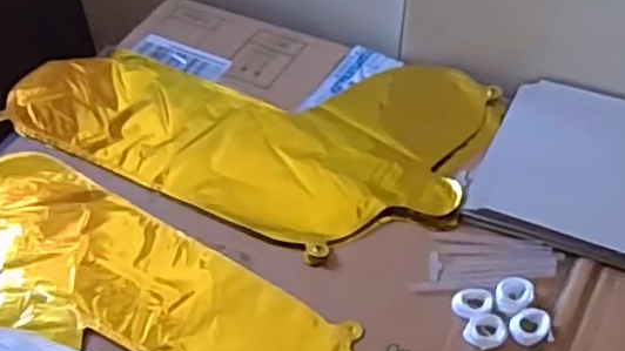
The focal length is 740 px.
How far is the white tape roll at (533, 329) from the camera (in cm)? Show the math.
Endpoints: (508, 327), (551, 327)
Actual size: about 3.0 cm
Size in pixels = 551 - 508 = 43 px
Distance = focal length * actual size / size in pixels = 740 * 3.0 / 43 = 51.6 cm
